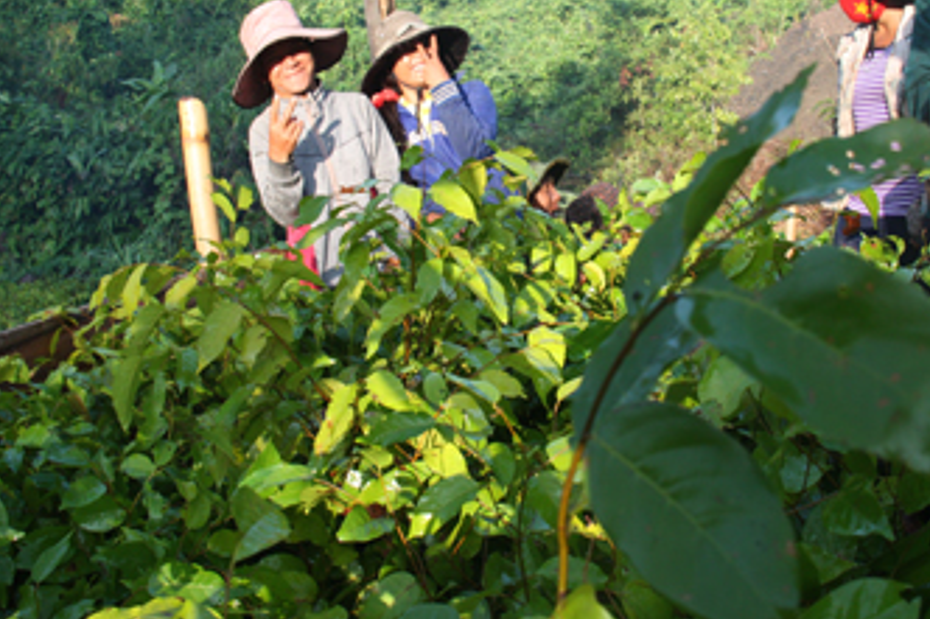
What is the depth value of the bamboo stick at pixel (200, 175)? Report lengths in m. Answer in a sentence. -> Looking through the camera, the bamboo stick at pixel (200, 175) is about 3.50 m away.
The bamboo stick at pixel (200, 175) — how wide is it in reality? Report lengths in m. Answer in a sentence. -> The bamboo stick at pixel (200, 175) is roughly 0.07 m across.
